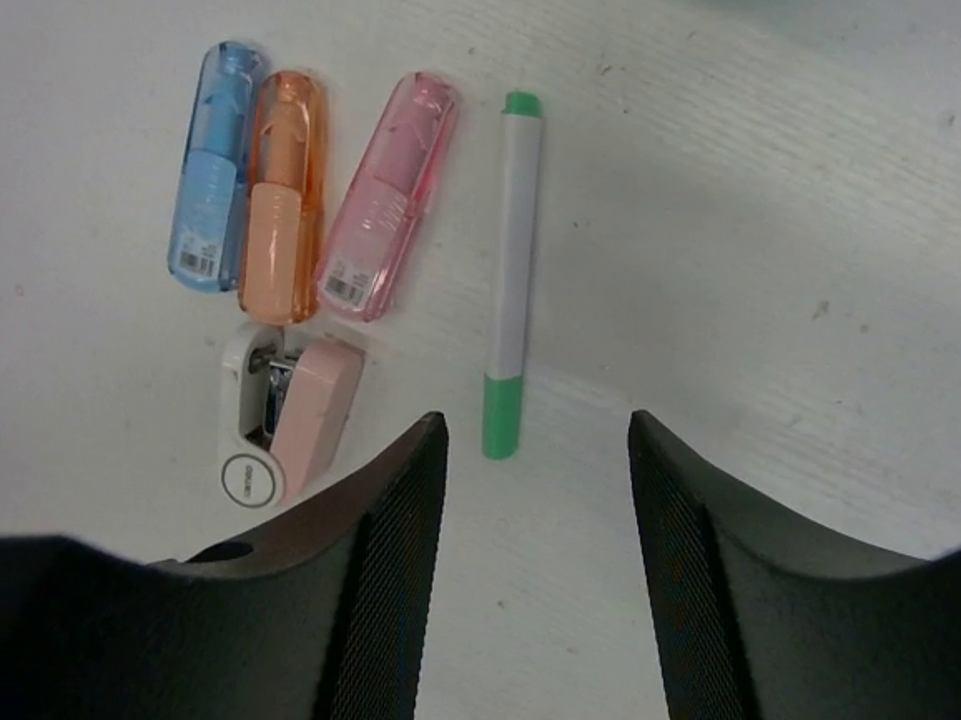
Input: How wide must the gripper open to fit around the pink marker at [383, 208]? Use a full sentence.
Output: The width across the pink marker at [383, 208] works out to 25 mm.
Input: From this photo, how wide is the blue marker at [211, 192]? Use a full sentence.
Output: The blue marker at [211, 192] has a width of 22 mm.
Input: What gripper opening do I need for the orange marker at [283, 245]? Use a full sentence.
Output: The orange marker at [283, 245] is roughly 23 mm across.
